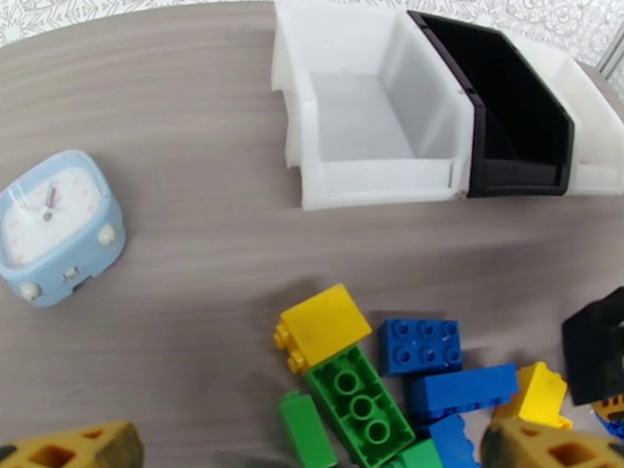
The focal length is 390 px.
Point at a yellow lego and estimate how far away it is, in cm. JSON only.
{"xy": [323, 324], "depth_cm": 20.1}
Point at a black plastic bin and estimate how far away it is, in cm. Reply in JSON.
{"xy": [522, 144], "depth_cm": 31.8}
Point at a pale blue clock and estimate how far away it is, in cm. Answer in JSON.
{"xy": [56, 228], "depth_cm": 20.0}
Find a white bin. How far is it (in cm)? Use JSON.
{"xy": [382, 117], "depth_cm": 32.2}
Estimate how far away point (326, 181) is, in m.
0.233
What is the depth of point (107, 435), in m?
0.076
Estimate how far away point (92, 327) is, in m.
0.211
